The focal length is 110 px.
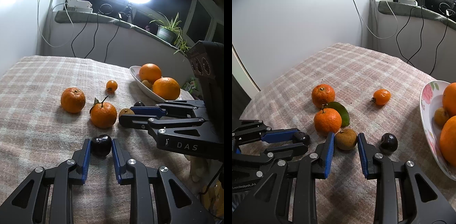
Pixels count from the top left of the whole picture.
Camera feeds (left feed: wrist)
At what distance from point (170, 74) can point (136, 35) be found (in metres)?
0.44

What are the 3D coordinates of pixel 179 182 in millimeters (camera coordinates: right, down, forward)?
(50, 49, 51)

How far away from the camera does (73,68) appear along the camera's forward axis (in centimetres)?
24.9

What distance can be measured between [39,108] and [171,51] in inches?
32.90

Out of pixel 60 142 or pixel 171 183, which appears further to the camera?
pixel 60 142

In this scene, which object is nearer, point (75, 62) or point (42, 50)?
point (75, 62)

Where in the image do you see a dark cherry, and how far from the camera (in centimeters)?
(101, 145), 11.2 centimeters

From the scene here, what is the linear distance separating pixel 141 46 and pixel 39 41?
1.917 feet

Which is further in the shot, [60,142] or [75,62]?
[75,62]

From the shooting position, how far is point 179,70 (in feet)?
2.37

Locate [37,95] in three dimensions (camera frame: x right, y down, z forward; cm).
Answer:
(-12.8, -2.9, 14.9)

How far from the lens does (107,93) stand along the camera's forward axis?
214 mm

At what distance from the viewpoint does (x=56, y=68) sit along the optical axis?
0.739ft

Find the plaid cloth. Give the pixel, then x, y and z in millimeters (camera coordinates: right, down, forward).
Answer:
[17, 107], at (-149, -9, 119)

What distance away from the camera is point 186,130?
7.7 cm

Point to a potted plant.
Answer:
(166,32)

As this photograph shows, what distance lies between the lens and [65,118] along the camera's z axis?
141mm

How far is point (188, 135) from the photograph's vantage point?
7.1cm

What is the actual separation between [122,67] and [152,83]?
0.14 m

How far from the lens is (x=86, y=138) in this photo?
120 millimetres
